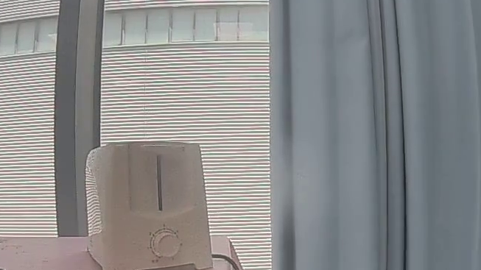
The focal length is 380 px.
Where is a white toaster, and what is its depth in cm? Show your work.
Location: (147, 209)
Edges: (140, 141), (151, 269)
Apparent size = sqrt((151 - 140)^2 + (269 - 141)^2) = 128 px
Physical size ≈ 15.3 cm
Depth = focal length * physical size / apparent size = 380 * 15.3 / 128 = 45.4 cm
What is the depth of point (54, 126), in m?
0.963
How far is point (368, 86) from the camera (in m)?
0.829
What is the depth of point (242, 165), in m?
1.070
